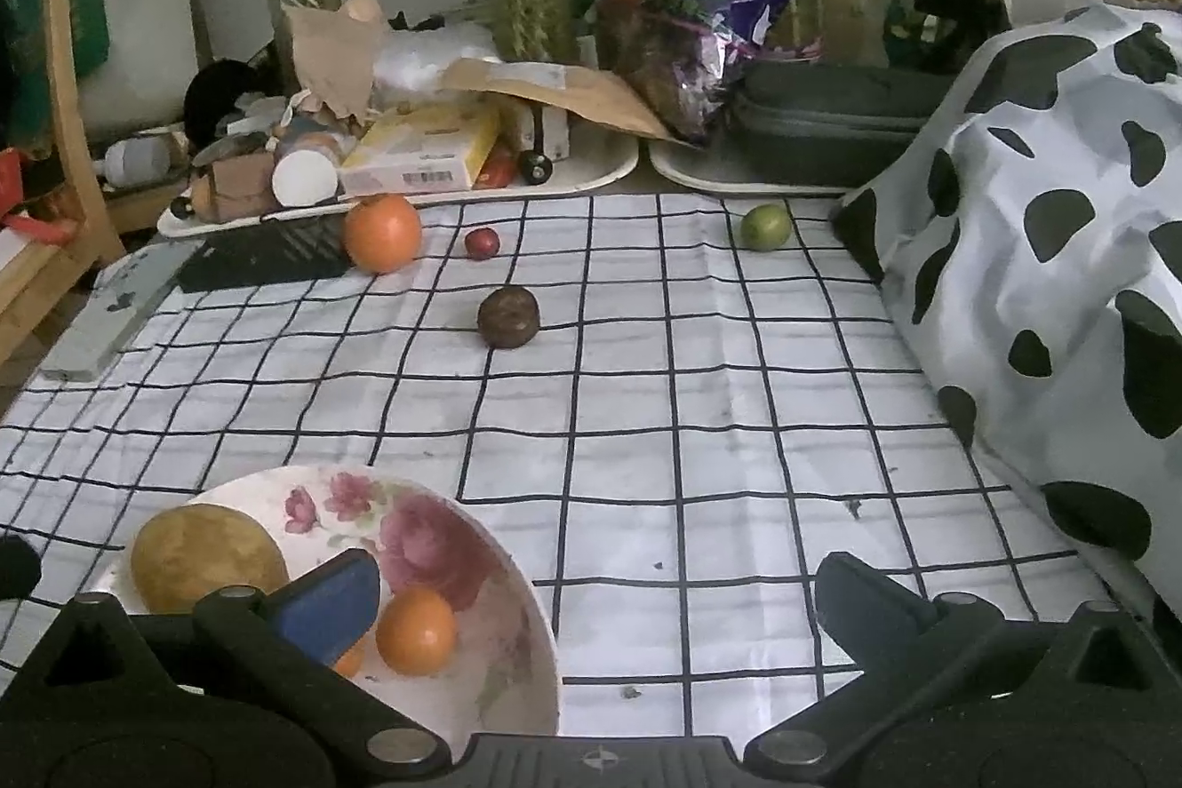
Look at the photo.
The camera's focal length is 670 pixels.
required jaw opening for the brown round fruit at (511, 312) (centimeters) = 3.2
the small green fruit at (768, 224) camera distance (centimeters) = 38.7
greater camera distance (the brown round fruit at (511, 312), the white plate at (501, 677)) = brown round fruit
